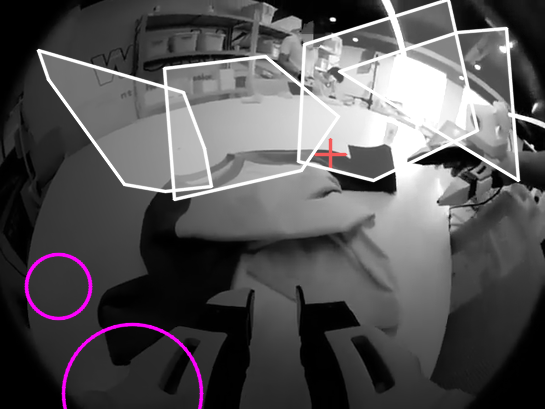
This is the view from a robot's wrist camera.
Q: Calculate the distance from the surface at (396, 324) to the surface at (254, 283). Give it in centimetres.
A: The surface at (396, 324) and the surface at (254, 283) are 15.2 cm apart.
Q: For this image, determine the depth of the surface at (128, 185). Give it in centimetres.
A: From the lens, the surface at (128, 185) is about 25.5 cm away.
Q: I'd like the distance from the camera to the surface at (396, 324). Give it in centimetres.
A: The camera is separated from the surface at (396, 324) by 11.9 cm.
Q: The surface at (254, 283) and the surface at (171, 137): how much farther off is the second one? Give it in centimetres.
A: With the surface at (254, 283) set to zero depth, the surface at (171, 137) sits at 27.7 cm.
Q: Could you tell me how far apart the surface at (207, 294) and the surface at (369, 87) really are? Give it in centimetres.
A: In the real scene, the surface at (207, 294) and the surface at (369, 87) are separated by 244.3 cm, point to point.
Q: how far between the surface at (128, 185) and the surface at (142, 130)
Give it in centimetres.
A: The surface at (128, 185) and the surface at (142, 130) sit about 42.8 cm from each other.
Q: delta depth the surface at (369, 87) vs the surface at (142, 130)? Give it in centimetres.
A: The camera's distance to the surface at (369, 87) is greater than its distance to the surface at (142, 130) by 113.7 cm.
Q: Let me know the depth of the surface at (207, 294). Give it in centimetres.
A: As far as I can tell, the surface at (207, 294) is 13.6 cm from the camera.
